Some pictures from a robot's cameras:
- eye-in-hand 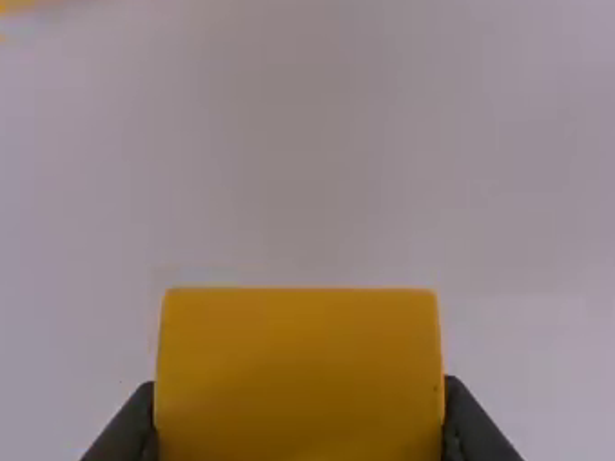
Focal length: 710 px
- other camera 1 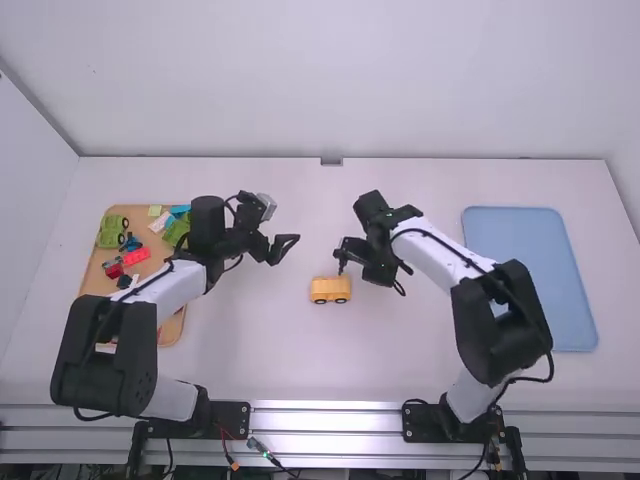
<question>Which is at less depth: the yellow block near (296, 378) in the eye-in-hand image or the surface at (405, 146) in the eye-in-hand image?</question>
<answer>The yellow block near (296, 378) in the eye-in-hand image</answer>
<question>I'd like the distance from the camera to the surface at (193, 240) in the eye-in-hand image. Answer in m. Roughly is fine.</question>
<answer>~0.17 m</answer>
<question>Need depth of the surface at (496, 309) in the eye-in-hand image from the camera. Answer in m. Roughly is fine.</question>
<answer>~0.19 m</answer>
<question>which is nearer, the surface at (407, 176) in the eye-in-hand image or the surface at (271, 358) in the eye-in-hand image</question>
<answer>The surface at (271, 358) in the eye-in-hand image</answer>
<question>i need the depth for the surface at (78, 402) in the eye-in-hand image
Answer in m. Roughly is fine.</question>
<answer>~0.19 m</answer>
